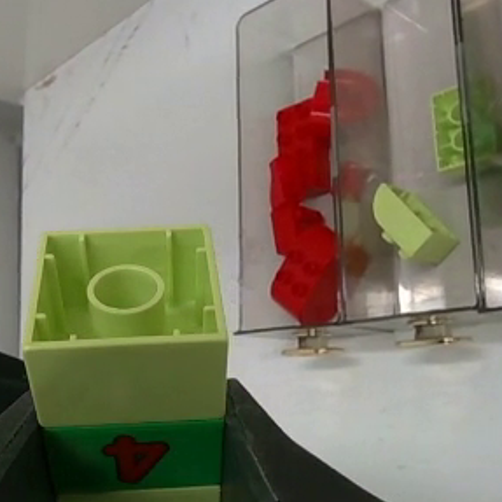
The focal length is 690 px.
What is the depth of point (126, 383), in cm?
11.3
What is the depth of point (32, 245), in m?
0.791
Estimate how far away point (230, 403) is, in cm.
12.6
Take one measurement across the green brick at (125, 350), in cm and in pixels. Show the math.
Actual span: about 3.6 cm
Edges: (119, 231), (129, 422)
Span in the image = sqrt((129 - 119)^2 + (422 - 231)^2) = 191 px
